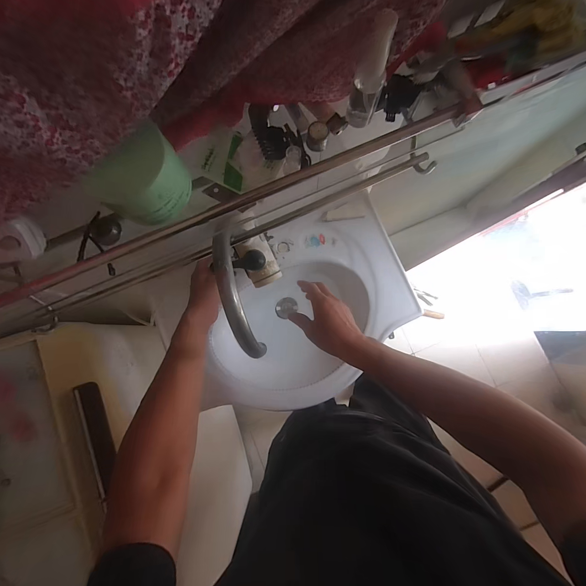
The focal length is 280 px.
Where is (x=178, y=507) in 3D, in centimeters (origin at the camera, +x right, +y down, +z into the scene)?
(-12.7, 23.8, 30.6)

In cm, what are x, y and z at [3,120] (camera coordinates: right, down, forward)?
(-19.1, -11.4, 18.2)

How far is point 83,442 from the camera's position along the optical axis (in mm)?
540

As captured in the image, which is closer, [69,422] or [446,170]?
[69,422]

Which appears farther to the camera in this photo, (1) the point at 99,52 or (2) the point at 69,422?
(2) the point at 69,422

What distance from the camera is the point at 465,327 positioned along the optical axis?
1.406 metres

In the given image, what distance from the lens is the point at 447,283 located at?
1494 mm

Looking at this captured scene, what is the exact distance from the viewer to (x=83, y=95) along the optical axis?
0.190 meters

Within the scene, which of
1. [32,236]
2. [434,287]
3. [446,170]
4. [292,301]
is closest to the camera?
[32,236]

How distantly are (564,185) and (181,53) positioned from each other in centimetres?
66.7

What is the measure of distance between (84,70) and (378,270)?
23.70 inches

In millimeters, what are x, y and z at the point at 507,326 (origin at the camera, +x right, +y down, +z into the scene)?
(1040, 161, 1333)

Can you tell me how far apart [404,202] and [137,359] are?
48.51 inches

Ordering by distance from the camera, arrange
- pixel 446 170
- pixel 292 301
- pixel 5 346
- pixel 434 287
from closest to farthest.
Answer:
pixel 5 346
pixel 292 301
pixel 446 170
pixel 434 287

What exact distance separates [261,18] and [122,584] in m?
0.459

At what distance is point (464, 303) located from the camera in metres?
1.457

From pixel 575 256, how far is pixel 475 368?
70.8 centimetres

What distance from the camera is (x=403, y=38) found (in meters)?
0.250

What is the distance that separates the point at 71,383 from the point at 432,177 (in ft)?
4.672

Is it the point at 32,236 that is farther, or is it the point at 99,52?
the point at 32,236

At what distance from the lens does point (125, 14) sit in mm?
150

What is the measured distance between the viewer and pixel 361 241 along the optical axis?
680mm

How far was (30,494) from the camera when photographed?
0.501 m
